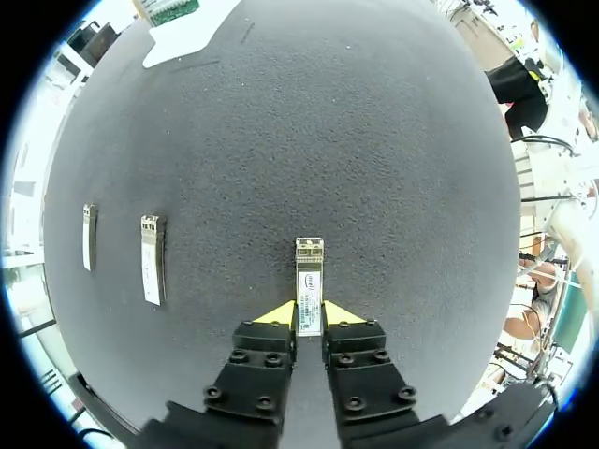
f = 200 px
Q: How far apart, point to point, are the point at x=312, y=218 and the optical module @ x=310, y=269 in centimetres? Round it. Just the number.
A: 3
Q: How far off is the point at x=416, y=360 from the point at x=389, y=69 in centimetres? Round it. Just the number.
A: 24
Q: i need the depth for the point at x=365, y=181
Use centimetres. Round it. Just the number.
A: 11
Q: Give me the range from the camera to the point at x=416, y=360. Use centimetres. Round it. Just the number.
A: 12
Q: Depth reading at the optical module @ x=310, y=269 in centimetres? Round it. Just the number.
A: 10
